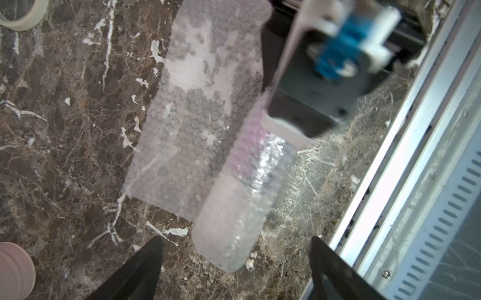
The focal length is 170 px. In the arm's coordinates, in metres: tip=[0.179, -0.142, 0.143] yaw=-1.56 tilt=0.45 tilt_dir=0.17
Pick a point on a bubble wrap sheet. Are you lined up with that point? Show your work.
Bubble wrap sheet: pixel (211, 79)
Spot straight below the gripper: (242, 186)
Error right in the image ≈ -0.042 m
Error up in the image ≈ 0.135 m
Image right, in the arm's axes = (cos(yaw), sin(yaw)) = (cos(-1.56), sin(-1.56)) = (0.011, -1.000)
Image up, in the arm's axes = (-sin(yaw), cos(yaw)) = (1.000, 0.011)
Move = error right × image right + error up × image up = -0.042 × (0.011, -1.000) + 0.135 × (1.000, 0.011) = (0.135, 0.043) m
Goal = tip + move = (0.179, -0.142) + (0.135, 0.043) = (0.314, -0.099) m
Length of the move = √(0.135² + 0.043²) = 0.142 m
Lined up (within 0.02 m)? 0.142 ≥ 0.02, so no
